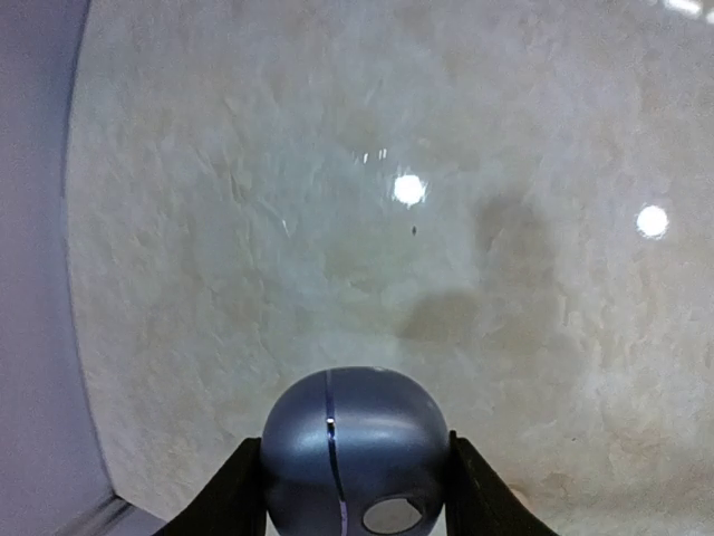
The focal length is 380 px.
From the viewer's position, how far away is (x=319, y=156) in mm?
235

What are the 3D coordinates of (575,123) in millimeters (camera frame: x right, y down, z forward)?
(133, -84, 192)

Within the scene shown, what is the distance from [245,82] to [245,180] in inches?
2.81

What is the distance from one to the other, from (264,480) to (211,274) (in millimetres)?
213

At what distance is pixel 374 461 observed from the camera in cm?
7.0

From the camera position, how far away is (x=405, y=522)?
0.07 meters

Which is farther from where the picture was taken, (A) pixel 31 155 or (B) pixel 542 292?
(A) pixel 31 155

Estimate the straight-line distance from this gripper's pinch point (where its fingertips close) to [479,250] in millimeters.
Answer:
158

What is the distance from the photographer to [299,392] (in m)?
0.08

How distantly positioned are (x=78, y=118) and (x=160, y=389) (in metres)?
0.28

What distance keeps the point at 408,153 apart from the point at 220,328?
0.605 ft

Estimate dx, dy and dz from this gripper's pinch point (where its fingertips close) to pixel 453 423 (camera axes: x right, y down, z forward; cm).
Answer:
(6.7, 5.6, 14.4)

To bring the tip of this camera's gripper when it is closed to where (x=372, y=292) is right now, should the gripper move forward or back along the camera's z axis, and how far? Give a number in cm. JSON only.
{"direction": "forward", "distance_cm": 14.6}

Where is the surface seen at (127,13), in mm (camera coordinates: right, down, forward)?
(-213, -234, 261)

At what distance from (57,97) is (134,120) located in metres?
0.14

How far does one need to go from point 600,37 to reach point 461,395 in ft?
0.83

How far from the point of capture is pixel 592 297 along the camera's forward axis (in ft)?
0.67

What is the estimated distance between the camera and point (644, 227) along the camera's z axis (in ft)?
0.62

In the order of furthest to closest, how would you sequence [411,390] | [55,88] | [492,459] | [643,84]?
[55,88], [492,459], [643,84], [411,390]

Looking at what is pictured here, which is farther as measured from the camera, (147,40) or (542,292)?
(147,40)

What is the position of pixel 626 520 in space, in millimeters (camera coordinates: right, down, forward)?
(228, 216, 210)

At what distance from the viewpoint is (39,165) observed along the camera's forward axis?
28.6cm

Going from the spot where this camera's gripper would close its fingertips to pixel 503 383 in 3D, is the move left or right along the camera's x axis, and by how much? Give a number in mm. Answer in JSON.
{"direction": "right", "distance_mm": 96}

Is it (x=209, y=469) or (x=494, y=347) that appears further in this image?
(x=209, y=469)

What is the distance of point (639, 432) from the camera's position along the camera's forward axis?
0.662ft

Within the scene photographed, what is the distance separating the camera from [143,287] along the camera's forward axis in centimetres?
29.0

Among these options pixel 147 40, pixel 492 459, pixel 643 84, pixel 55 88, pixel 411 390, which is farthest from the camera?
pixel 55 88
